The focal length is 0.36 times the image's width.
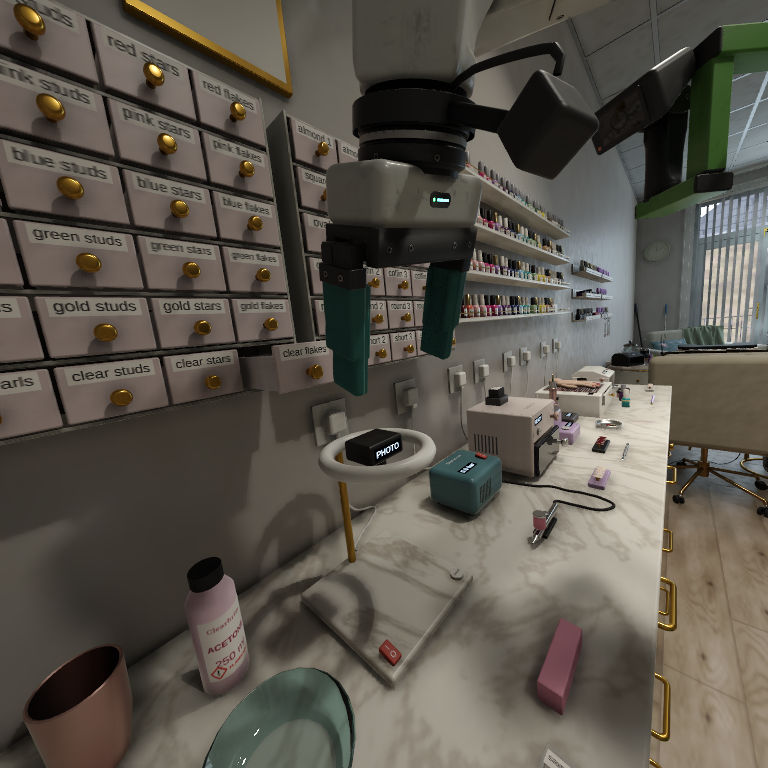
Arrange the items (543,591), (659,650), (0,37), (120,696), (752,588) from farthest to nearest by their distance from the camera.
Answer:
(752,588) → (659,650) → (543,591) → (120,696) → (0,37)

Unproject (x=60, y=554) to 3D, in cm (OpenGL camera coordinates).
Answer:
(-38.5, -20.3, -36.5)

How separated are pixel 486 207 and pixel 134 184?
1.127 m

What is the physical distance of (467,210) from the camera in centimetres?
19.9

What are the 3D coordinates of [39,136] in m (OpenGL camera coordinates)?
(-0.287, 0.206, -0.256)

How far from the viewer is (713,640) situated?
1.129 metres

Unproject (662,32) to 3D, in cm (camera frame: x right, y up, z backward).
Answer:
(171.6, 216.6, -189.2)

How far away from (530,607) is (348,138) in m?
0.916

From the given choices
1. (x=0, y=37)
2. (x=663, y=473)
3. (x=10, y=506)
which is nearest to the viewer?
(x=0, y=37)

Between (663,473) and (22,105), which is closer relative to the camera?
(22,105)

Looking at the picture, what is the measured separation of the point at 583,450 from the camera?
0.934 meters

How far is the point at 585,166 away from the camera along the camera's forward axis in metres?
2.231

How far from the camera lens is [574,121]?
10.7cm

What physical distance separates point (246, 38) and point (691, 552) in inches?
97.38

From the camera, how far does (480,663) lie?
376mm

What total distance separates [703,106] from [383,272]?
468mm

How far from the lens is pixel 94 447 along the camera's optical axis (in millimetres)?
383

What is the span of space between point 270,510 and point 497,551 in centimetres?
41.9

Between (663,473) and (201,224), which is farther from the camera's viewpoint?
(663,473)

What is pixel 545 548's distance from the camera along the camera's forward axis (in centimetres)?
55.3

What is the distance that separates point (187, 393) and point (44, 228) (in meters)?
0.177

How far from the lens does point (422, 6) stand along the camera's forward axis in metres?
0.131
